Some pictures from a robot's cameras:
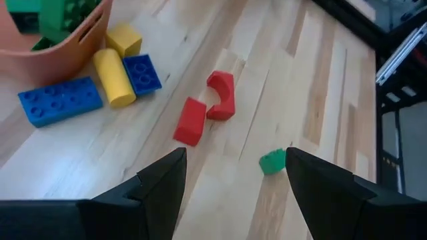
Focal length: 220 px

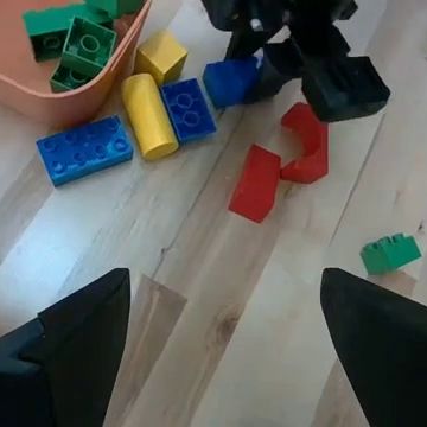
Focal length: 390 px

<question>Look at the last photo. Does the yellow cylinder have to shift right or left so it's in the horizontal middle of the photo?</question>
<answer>right</answer>
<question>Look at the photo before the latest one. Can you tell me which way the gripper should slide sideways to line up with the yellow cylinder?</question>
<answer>left</answer>
